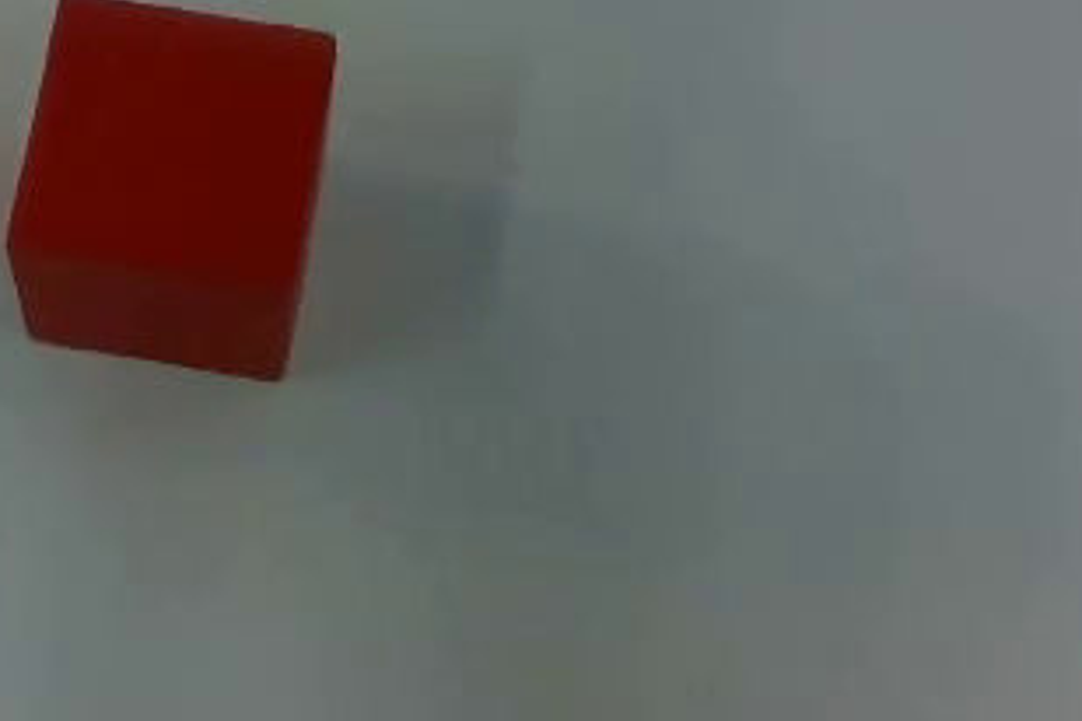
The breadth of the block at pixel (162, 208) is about five centimetres.
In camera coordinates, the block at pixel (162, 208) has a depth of thirty-five centimetres.
